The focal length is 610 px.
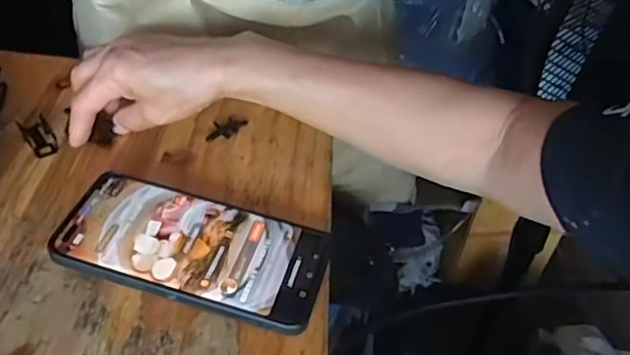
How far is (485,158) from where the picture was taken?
15.74 inches

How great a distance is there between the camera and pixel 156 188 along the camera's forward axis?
409mm

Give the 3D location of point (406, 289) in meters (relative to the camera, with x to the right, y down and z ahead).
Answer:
(0.191, 0.234, 1.266)

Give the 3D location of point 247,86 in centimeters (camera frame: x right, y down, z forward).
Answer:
(-4.6, -6.2, 41.3)

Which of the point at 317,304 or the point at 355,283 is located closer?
the point at 317,304

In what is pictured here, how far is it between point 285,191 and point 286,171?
0.020 meters

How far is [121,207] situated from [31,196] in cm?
7.3

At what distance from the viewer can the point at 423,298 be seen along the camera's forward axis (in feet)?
4.233

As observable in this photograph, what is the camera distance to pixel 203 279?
363 millimetres

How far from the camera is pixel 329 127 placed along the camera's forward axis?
0.428 m

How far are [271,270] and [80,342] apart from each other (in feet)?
0.379

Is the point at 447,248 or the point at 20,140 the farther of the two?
the point at 447,248

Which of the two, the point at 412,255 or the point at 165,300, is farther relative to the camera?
the point at 412,255

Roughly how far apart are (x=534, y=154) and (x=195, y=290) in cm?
22.7

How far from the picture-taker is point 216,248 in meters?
0.381

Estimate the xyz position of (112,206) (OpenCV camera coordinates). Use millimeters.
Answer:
(-131, 19, 394)

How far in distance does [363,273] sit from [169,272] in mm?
265

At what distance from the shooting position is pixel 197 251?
1.235 feet

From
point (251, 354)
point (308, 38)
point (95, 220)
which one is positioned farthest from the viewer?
point (308, 38)

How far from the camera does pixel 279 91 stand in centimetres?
41.3

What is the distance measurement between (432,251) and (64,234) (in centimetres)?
96.7

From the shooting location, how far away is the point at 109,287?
14.45 inches

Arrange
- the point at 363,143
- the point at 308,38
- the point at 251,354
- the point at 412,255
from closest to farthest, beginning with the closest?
1. the point at 251,354
2. the point at 363,143
3. the point at 308,38
4. the point at 412,255
